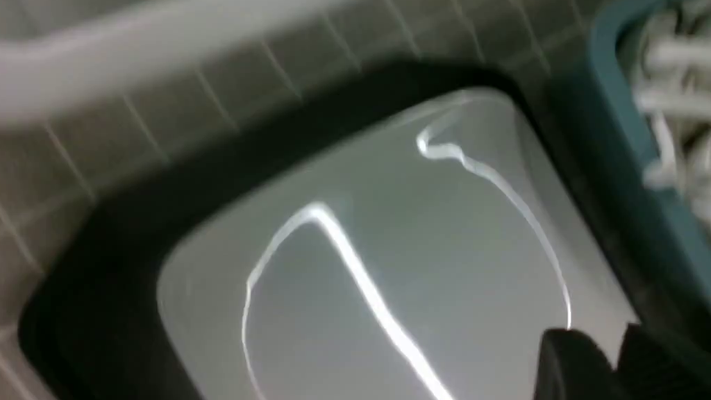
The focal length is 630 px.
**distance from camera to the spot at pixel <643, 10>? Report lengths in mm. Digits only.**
309

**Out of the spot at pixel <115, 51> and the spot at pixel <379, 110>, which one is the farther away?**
spot at pixel <379, 110>

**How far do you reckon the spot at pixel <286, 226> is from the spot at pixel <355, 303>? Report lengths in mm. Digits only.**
59

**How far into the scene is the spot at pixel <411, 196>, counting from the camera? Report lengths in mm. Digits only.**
360

